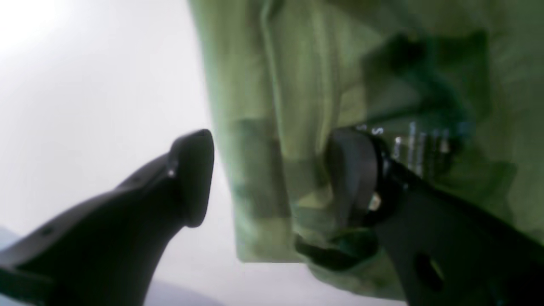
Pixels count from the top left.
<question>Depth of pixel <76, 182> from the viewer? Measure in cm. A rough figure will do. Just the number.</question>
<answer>22</answer>
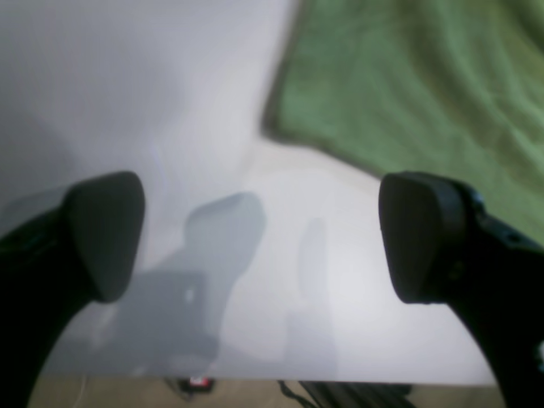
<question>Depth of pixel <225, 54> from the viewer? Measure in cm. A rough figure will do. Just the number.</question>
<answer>15</answer>
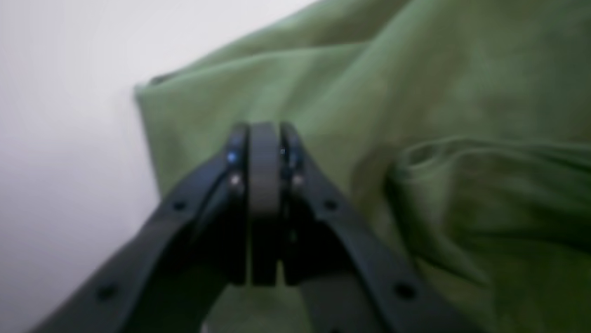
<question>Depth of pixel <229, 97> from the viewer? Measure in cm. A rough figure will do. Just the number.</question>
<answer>16</answer>
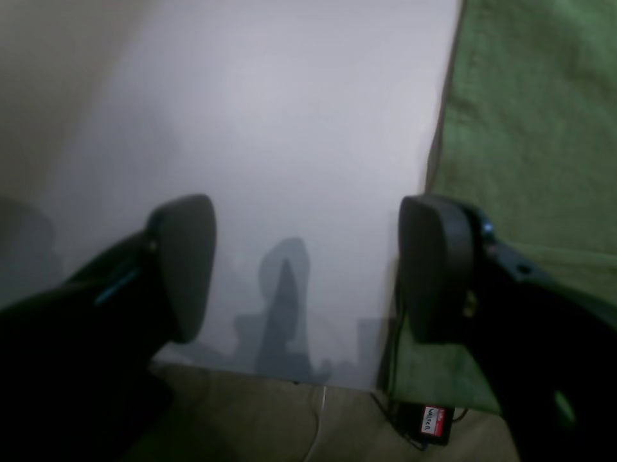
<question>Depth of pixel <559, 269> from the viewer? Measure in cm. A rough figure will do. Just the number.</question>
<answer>20</answer>
